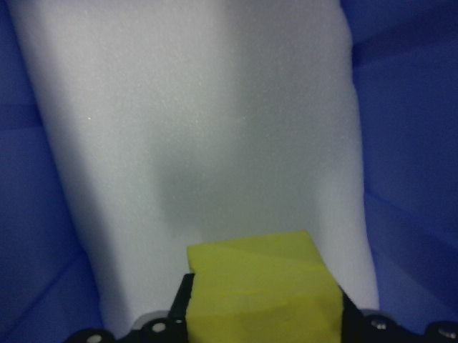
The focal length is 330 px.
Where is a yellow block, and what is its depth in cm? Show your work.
Pixel: (265, 289)
Opposite edges: (192, 287), (338, 287)
Span in the image = 338 - 192 = 146 px
Physical span: about 5.8 cm
Depth = focal length * physical span / span in the image = 330 * 5.8 / 146 = 13.1 cm
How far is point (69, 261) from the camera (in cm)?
18.7
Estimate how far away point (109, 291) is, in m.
0.211
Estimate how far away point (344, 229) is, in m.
0.208
